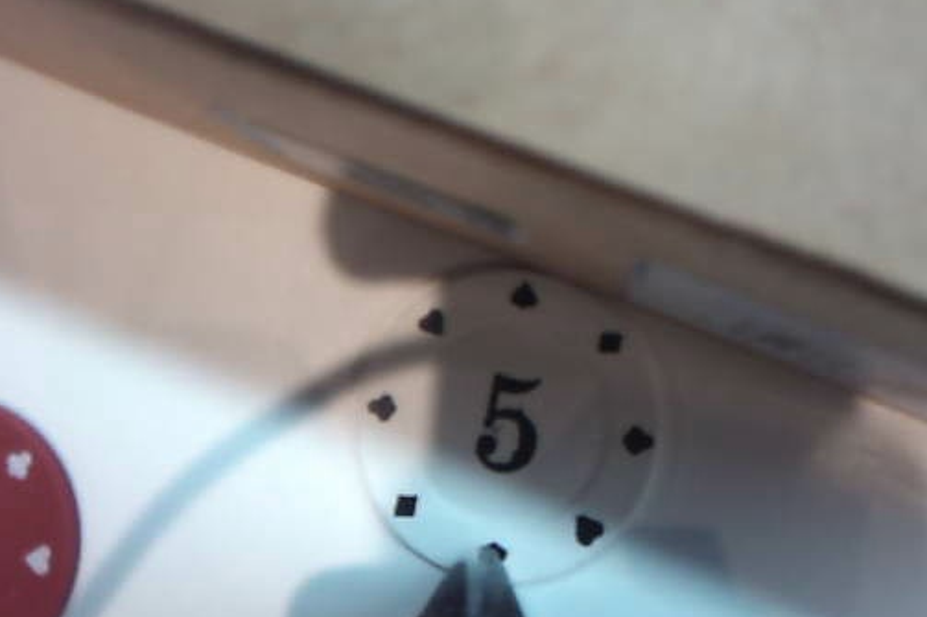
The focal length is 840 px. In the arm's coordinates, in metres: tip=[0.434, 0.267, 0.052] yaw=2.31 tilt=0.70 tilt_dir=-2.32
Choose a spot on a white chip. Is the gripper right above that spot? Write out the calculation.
White chip: at (511, 430)
Going straight down, the gripper lands at: (490, 549)
Error right in the picture ≈ 0.003 m
Error up in the picture ≈ 0.015 m
Picture right, in the arm's axes = (cos(yaw), sin(yaw)) = (cos(2.31), sin(2.31)) = (-0.674, 0.739)
Picture up, in the arm's axes = (-sin(yaw), cos(yaw)) = (-0.739, -0.674)
Move = error right × picture right + error up × picture up = 0.003 × (-0.674, 0.739) + 0.015 × (-0.739, -0.674) = (-0.013, -0.008) m
Goal = tip + move = (0.434, 0.267) + (-0.013, -0.008) = (0.421, 0.259) m
Length of the move = √((-0.013)² + (-0.008)²) = 0.015 m
Lined up (within 0.02 m)? 0.015 < 0.02, so yes
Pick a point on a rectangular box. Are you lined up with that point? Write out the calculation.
Rectangular box: at (730, 78)
Going straight down, the gripper lands at: (490, 549)
Error right in the picture ≈ 0.022 m
Error up in the picture ≈ 0.037 m
Picture right, in the arm's axes = (cos(yaw), sin(yaw)) = (cos(2.31), sin(2.31)) = (-0.674, 0.739)
Picture up, in the arm's axes = (-sin(yaw), cos(yaw)) = (-0.739, -0.674)
Move = error right × picture right + error up × picture up = 0.022 × (-0.674, 0.739) + 0.037 × (-0.739, -0.674) = (-0.042, -0.009) m
Goal = tip + move = (0.434, 0.267) + (-0.042, -0.009) = (0.392, 0.258) m
Length of the move = √((-0.042)² + (-0.009)²) = 0.043 m
Lined up (within 0.02 m)? 0.043 ≥ 0.02, so no
